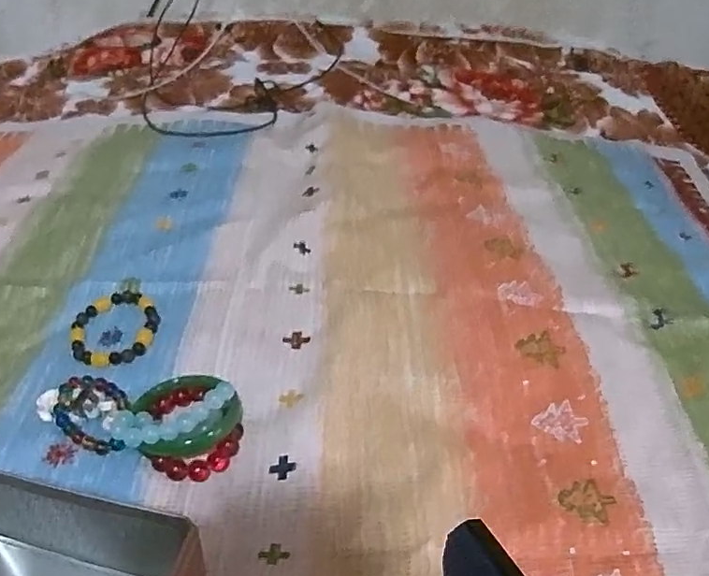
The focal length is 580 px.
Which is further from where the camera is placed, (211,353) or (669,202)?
(669,202)

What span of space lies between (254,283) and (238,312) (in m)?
0.038

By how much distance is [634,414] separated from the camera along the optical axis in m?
0.383

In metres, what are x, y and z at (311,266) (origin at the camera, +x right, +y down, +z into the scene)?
(-0.036, -0.019, 0.488)

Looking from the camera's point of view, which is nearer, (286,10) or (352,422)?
(352,422)

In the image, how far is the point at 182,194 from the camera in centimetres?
59.2

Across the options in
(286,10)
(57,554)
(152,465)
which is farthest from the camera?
(286,10)

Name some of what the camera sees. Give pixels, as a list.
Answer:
- black-and-yellow bead bracelet (115, 327)

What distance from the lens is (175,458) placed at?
0.314 m

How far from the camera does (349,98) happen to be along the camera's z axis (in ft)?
2.760

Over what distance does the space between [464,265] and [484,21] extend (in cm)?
70.4

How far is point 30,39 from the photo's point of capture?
968 mm

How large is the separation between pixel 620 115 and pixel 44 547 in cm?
96.8

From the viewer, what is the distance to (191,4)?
966 millimetres

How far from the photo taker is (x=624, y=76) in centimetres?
93.6

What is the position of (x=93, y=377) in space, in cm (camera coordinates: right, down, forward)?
(-18.4, 6.1, 37.4)

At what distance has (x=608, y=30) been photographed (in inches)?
38.83

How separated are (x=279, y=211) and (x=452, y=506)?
0.345 metres
